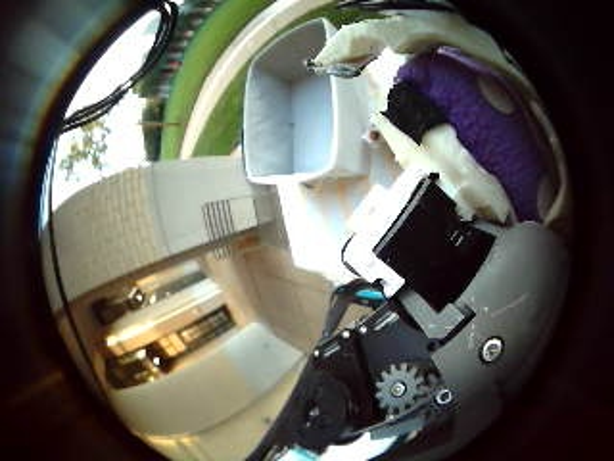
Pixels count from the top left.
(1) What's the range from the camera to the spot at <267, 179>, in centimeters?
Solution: approximately 28.7 centimeters
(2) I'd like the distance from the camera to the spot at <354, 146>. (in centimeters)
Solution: approximately 21.3 centimeters
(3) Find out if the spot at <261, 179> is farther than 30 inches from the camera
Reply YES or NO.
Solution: NO
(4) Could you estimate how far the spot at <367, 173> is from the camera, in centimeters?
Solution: approximately 29.3 centimeters
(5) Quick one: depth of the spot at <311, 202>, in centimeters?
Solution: approximately 41.6 centimeters
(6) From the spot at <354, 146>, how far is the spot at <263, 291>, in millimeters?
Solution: approximately 2923 millimeters
